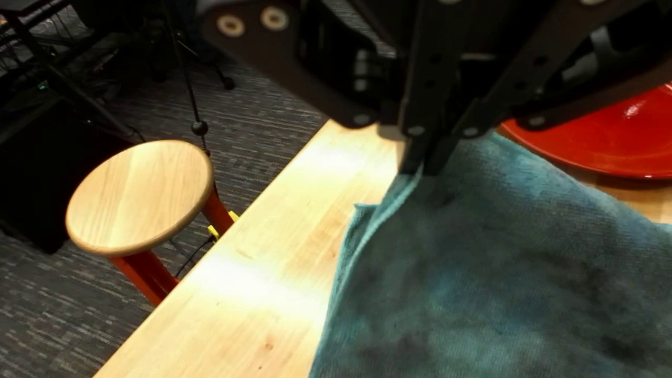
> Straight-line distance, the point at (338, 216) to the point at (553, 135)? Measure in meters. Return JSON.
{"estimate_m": 0.192}
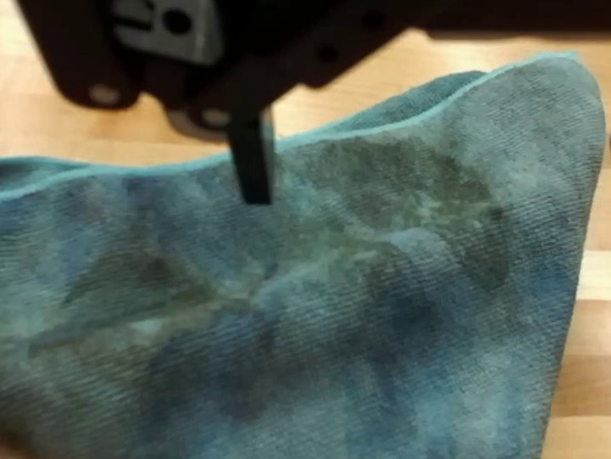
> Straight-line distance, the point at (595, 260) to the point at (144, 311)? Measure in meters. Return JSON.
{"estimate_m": 0.155}
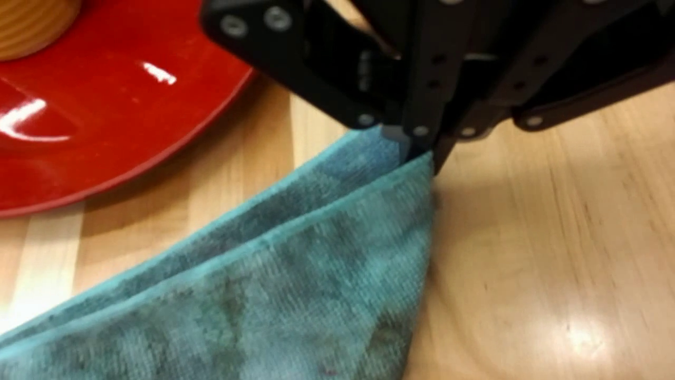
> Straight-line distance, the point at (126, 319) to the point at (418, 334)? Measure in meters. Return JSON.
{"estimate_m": 0.112}
